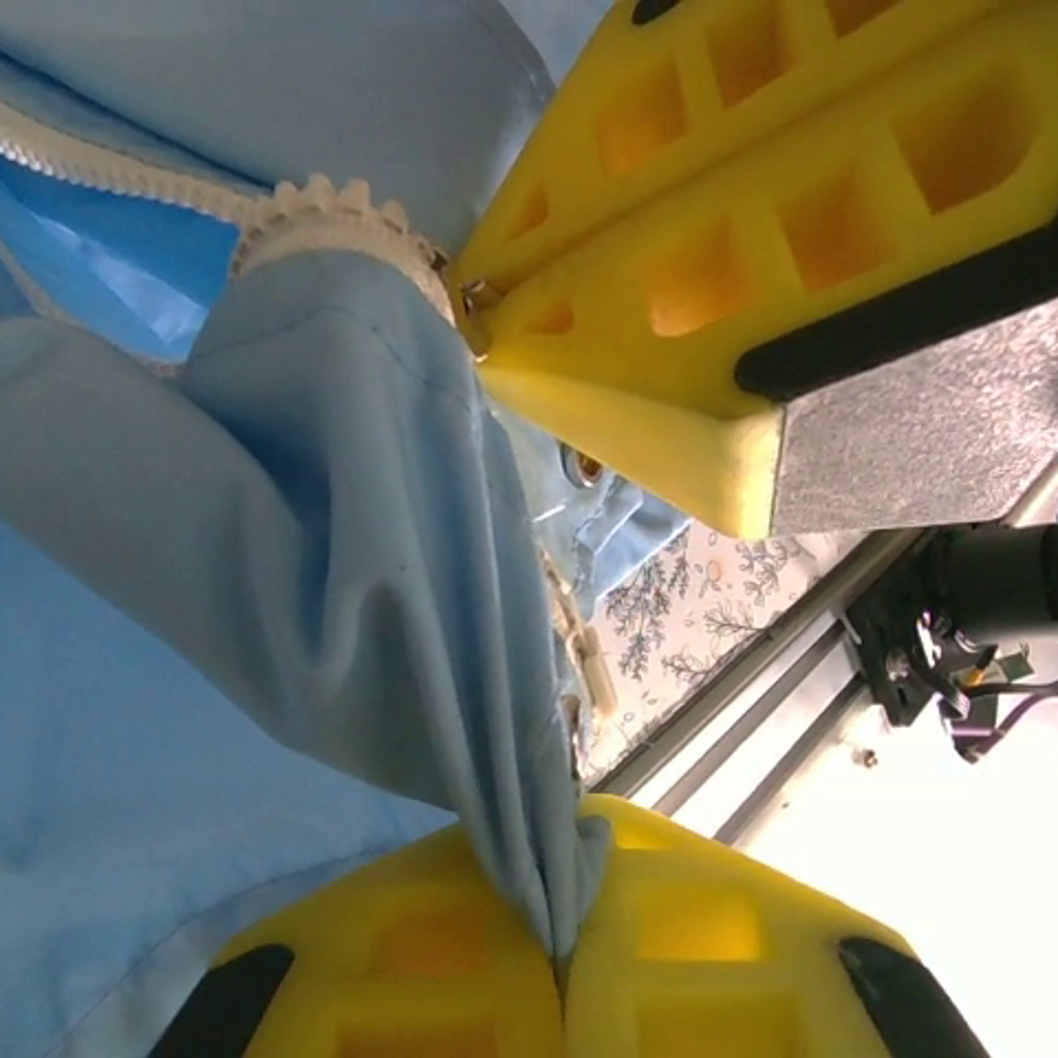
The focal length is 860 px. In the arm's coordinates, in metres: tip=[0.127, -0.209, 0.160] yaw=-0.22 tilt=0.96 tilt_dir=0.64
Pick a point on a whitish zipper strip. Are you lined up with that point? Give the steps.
Whitish zipper strip: pixel (314, 221)
Going straight down, the gripper lands at: (143, 782)
Error right in the image ≈ -0.035 m, ignoring height (the point only appears right of the landing spot because of the viewpoint)
Error up in the image ≈ 0.059 m
Image right, in the arm's axes = (cos(yaw), sin(yaw)) = (cos(-0.22), sin(-0.22)) = (0.976, -0.218)
Image up, in the arm's axes = (-sin(yaw), cos(yaw)) = (0.218, 0.976)
Move = error right × image right + error up × image up = -0.035 × (0.976, -0.218) + 0.059 × (0.218, 0.976) = (-0.021, 0.065) m
Goal = tip + move = (0.127, -0.209) + (-0.021, 0.065) = (0.106, -0.144) m
Length of the move = √((-0.021)² + 0.065²) = 0.068 m
Lined up (within 0.02 m)? 0.068 ≥ 0.02, so no
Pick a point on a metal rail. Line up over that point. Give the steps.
Metal rail: pixel (765, 730)
Going straight down, the gripper lands at: (143, 782)
Error right in the image ≈ 0.256 m
Error up in the image ≈ 0.007 m
Image right, in the arm's axes = (cos(yaw), sin(yaw)) = (cos(-0.22), sin(-0.22)) = (0.976, -0.218)
Image up, in the arm's axes = (-sin(yaw), cos(yaw)) = (0.218, 0.976)
Move = error right × image right + error up × image up = 0.256 × (0.976, -0.218) + 0.007 × (0.218, 0.976) = (0.251, -0.049) m
Goal = tip + move = (0.127, -0.209) + (0.251, -0.049) = (0.378, -0.258) m
Length of the move = √(0.251² + (-0.049)²) = 0.256 m
Already lined up (within 0.02 m)? 0.256 ≥ 0.02, so no
